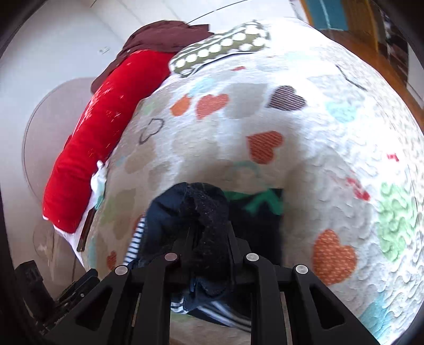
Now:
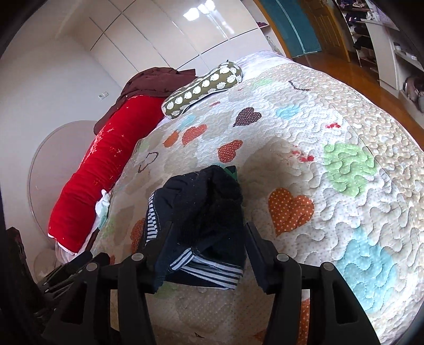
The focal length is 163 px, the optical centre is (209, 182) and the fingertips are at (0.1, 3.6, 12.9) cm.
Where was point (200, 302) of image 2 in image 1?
[219, 335]
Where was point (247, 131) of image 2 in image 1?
[289, 121]
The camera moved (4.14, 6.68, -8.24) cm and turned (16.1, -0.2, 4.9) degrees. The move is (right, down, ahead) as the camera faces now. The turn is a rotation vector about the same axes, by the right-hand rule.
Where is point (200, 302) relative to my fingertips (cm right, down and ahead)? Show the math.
Same point in image 1: (219, 335)
Lens distortion: too large to triangulate
Estimated depth ≈ 15.7 cm
Right of the camera ≈ -1.1 cm
Down from the camera ≈ 14.4 cm
From the fingertips = (right, down, depth) - fingertips = (-1.1, 14.4, 15.7) - (0.1, 3.6, 12.9) = (-1.2, 10.8, 2.8) cm
Would closing now pinch that exact spot? no
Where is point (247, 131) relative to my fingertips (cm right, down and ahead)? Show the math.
Same point in image 1: (289, 121)
Lens distortion: too large to triangulate
Estimated depth ≈ 32.5 cm
Right of the camera ≈ 8.1 cm
Down from the camera ≈ -10.8 cm
From the fingertips = (right, down, depth) - fingertips = (8.1, -10.8, 32.5) - (0.1, 3.6, 12.9) = (8.0, -14.4, 19.6) cm
Would closing now pinch that exact spot? no
